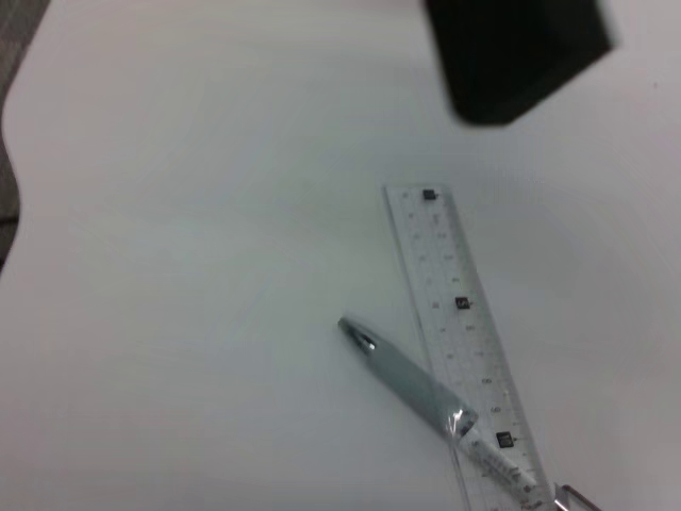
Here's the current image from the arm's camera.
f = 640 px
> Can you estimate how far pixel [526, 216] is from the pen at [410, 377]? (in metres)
0.087m
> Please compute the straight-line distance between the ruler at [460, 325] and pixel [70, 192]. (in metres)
0.150m
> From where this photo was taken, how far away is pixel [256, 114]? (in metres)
0.266m
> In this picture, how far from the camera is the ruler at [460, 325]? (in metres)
0.232m
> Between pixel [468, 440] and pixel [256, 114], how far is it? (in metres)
0.151m
